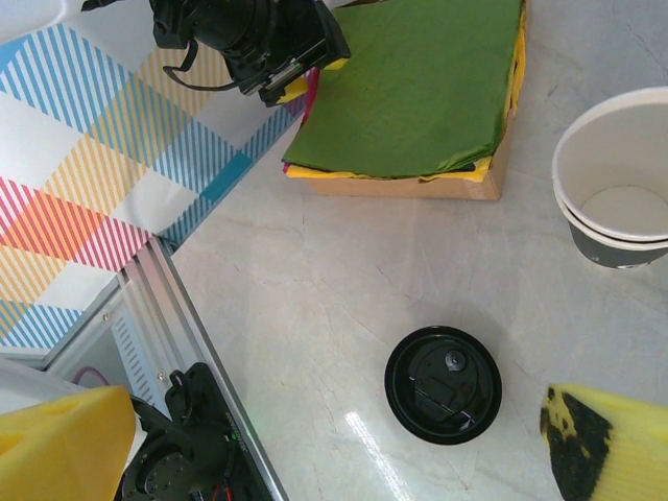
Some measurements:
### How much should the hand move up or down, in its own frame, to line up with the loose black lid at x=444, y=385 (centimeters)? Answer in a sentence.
The TCP, moving up or down in the tool frame to center on the loose black lid at x=444, y=385, needs to go 17.5 cm down.

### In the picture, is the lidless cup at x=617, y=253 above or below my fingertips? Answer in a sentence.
In the picture, the lidless cup at x=617, y=253 is above the fingertips.

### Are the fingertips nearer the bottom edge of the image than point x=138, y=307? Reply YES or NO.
YES.

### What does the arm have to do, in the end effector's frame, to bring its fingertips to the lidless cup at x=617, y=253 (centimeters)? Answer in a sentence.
The hand-frame displacement from the fingertips to the lidless cup at x=617, y=253 is 17.5 cm to the right, 3.9 cm down and 15.7 cm forward.

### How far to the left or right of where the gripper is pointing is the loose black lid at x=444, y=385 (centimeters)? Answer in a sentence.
The horizontal offset in the image from the tool tip to the loose black lid at x=444, y=385 is 9.2 cm to the right.

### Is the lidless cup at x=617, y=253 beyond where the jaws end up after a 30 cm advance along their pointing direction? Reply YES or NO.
NO

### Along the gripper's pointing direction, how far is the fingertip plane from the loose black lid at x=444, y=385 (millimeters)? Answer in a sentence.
Moving straight along its axis, the tool tip reaches the level of the loose black lid at x=444, y=385 after 186 mm.

